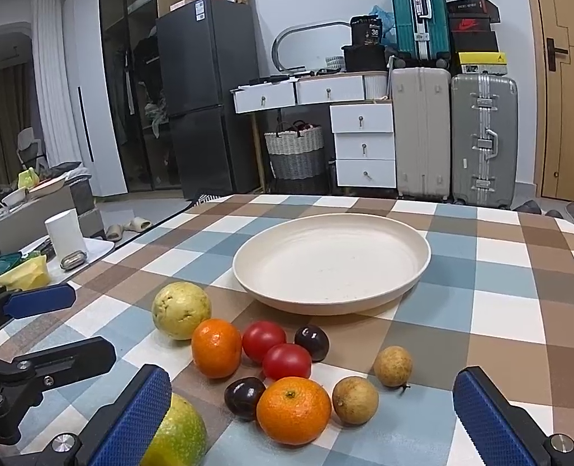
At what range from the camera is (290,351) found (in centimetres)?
21.0

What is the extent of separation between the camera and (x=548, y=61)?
1441 millimetres

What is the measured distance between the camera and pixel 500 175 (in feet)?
4.82

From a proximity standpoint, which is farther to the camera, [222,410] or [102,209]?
[102,209]

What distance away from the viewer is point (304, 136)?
1.94 metres

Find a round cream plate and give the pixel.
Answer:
(414, 275)

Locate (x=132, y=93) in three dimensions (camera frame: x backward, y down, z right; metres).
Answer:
(-2.549, -1.215, -1.320)

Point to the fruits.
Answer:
(285,370)

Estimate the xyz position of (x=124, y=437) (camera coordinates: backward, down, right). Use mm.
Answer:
(-72, 52, -45)

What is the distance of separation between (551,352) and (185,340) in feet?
0.99

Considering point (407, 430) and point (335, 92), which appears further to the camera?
point (335, 92)

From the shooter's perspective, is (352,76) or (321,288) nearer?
(321,288)

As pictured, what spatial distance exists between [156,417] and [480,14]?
2053mm

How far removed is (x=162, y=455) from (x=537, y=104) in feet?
7.70

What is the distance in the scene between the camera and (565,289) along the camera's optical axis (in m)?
0.26

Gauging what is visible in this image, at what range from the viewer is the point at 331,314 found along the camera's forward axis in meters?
0.26

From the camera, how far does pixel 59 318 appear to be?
33.6 cm

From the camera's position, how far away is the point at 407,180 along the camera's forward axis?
176.9 cm

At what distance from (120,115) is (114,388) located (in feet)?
10.15
